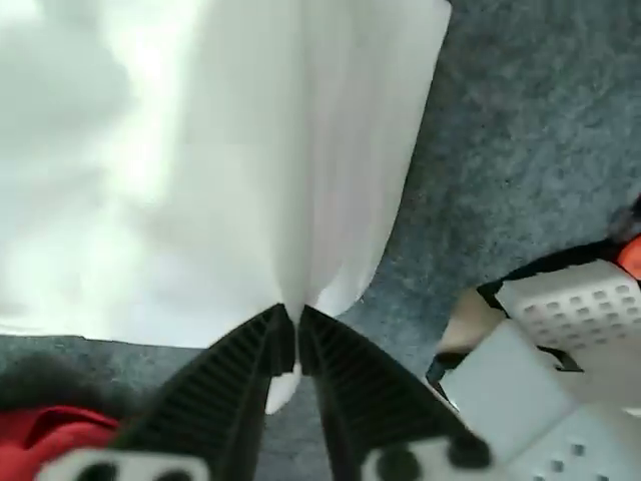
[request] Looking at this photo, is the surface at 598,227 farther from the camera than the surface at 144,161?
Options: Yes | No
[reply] Yes
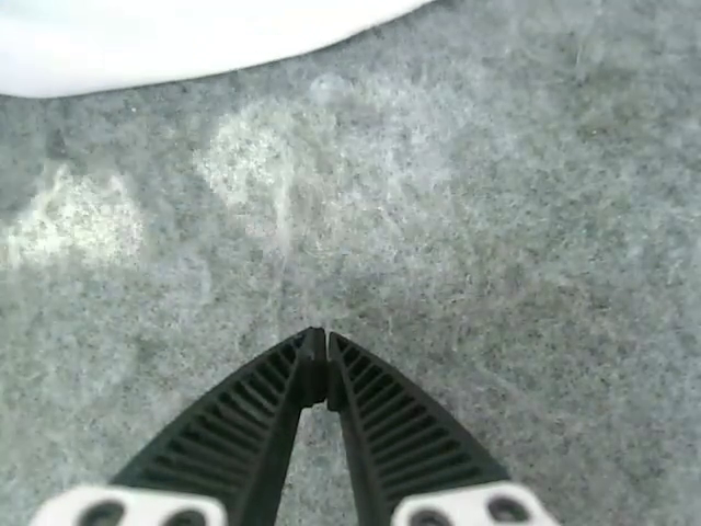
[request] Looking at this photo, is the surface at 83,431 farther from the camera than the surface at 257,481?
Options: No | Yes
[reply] Yes
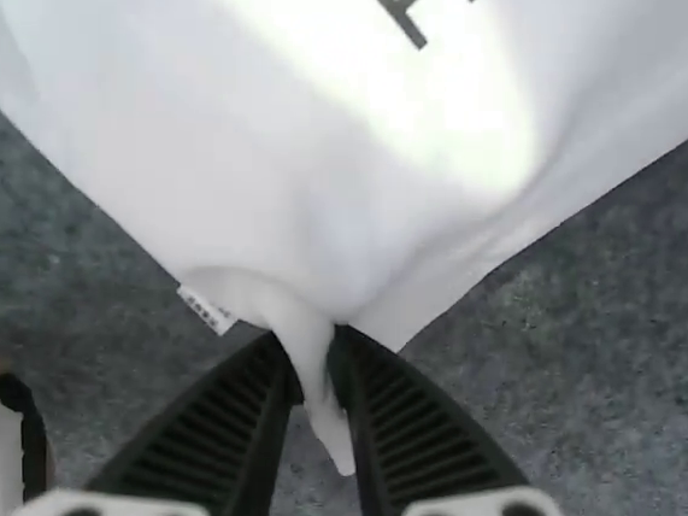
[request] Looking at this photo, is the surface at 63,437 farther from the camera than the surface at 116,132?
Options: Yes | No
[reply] Yes
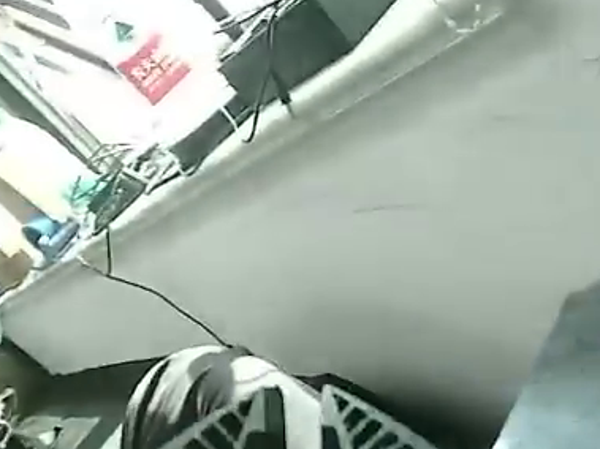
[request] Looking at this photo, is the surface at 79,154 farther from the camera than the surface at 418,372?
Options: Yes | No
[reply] Yes
